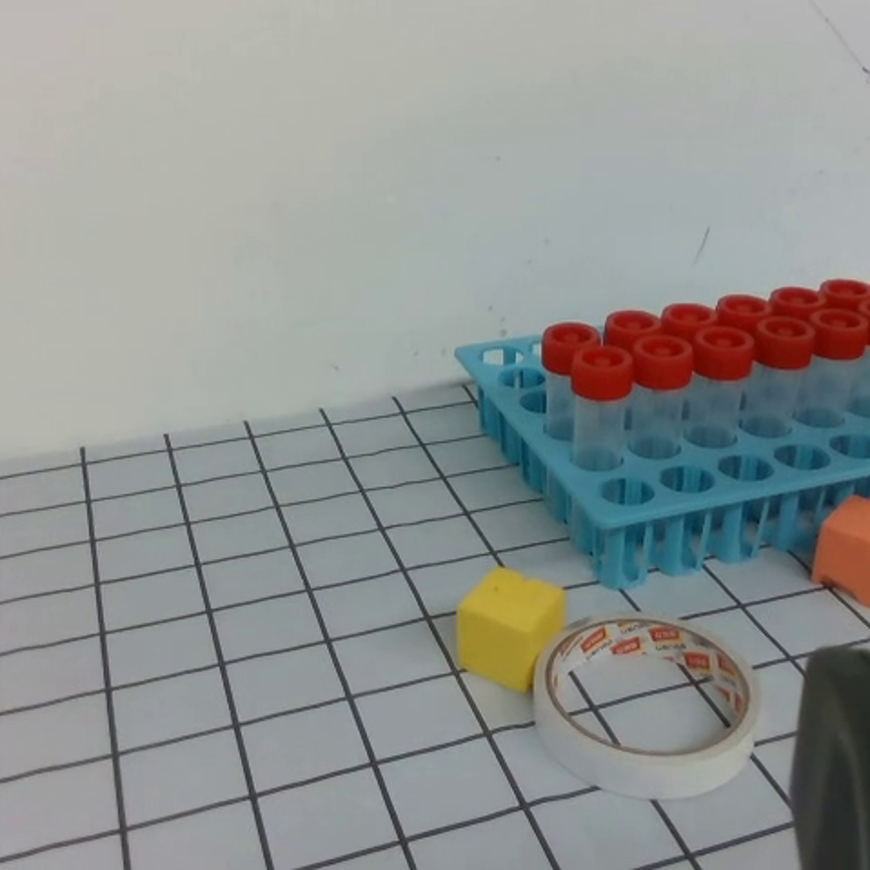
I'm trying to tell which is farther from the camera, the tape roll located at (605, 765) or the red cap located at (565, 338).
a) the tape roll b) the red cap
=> b
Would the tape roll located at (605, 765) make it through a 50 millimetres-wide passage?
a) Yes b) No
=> b
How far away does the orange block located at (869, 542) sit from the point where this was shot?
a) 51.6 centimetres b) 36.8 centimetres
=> a
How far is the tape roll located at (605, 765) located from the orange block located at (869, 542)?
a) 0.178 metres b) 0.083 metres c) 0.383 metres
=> a
